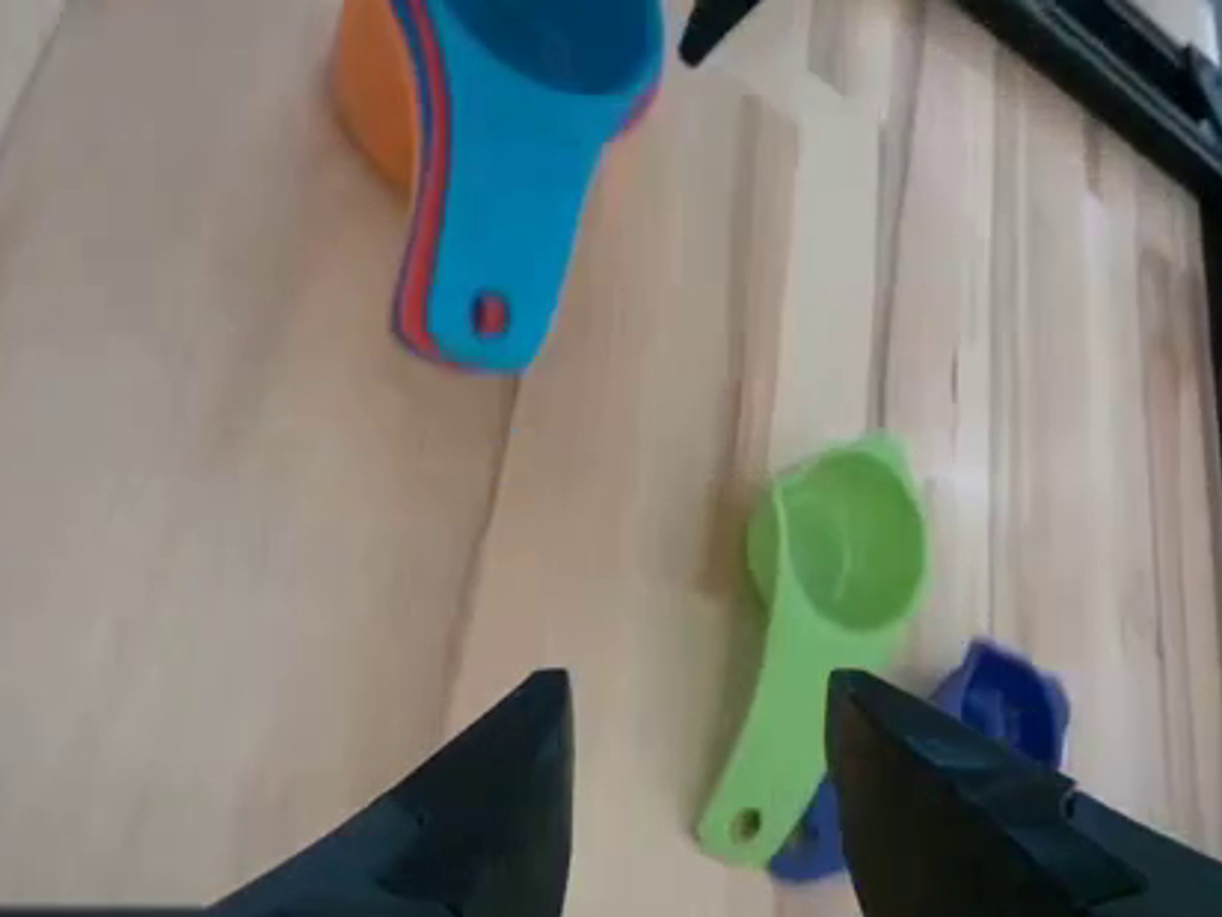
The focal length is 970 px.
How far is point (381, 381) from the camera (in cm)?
26.3
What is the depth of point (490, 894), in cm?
6.3
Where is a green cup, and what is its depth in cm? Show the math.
Location: (837, 529)
Endpoints: (788, 839), (855, 444)
Size in pixels = √((855 - 788)² + (839 - 444)²) = 401 px
Physical size ≈ 12.3 cm
Depth = focal length × physical size / size in pixels = 970 × 12.3 / 401 = 29.8 cm
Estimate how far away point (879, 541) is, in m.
0.316
